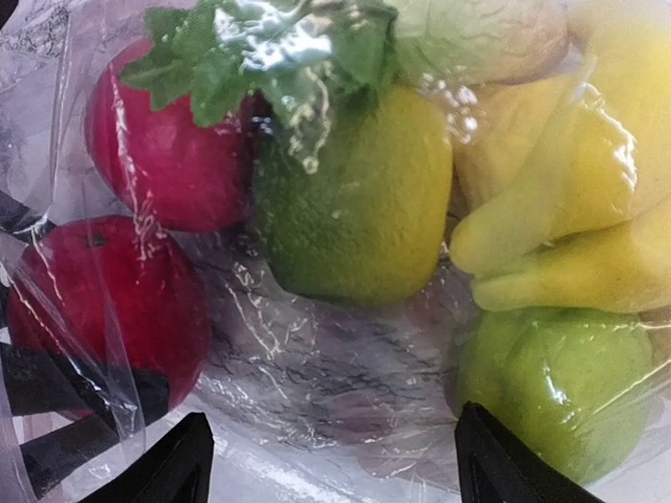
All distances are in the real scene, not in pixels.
**Question:** how far apart the spot at x=337, y=482 and the spot at x=333, y=458
**Answer:** ~0.5 inches

**Question:** Compute the depth of the spot at x=554, y=159 in camera coordinates.
**Answer:** I'd estimate 2.6 inches.

**Question:** From this vantage point, how far off is the spot at x=498, y=439?
**Answer:** Maybe 2.8 inches.

